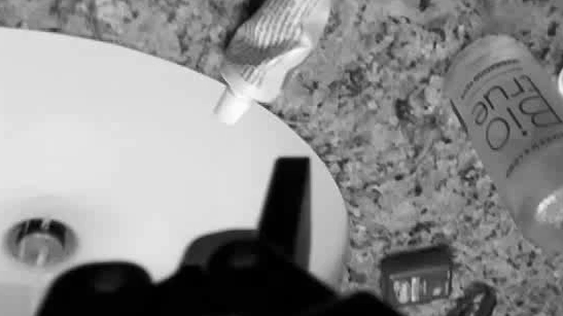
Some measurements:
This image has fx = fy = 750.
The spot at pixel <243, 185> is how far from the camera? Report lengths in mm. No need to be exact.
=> 476 millimetres
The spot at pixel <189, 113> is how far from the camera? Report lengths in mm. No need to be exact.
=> 430 millimetres
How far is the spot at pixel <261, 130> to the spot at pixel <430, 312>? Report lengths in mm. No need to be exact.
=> 221 millimetres
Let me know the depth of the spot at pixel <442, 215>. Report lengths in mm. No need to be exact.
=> 502 millimetres
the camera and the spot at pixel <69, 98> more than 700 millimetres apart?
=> No
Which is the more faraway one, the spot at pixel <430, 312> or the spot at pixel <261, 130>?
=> The spot at pixel <430, 312>
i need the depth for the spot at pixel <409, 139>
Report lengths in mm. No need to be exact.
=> 455 millimetres
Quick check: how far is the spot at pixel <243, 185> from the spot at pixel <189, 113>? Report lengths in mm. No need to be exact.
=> 68 millimetres
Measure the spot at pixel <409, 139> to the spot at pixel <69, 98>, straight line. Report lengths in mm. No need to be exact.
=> 194 millimetres
